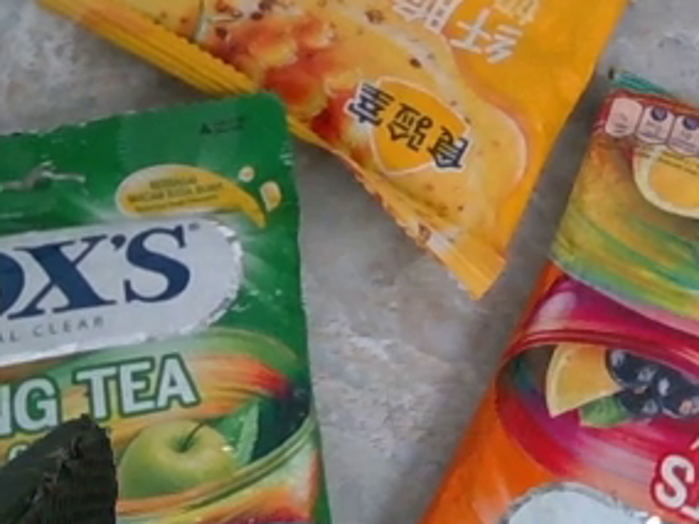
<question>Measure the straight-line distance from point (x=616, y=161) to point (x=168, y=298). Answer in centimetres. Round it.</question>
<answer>About 12 cm.</answer>
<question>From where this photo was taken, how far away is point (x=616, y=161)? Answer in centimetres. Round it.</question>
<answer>About 24 cm.</answer>
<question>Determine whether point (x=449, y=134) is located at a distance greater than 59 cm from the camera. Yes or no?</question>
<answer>No.</answer>
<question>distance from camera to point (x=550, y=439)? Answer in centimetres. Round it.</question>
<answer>About 22 cm.</answer>
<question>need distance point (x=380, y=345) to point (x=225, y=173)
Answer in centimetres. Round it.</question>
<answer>About 6 cm.</answer>
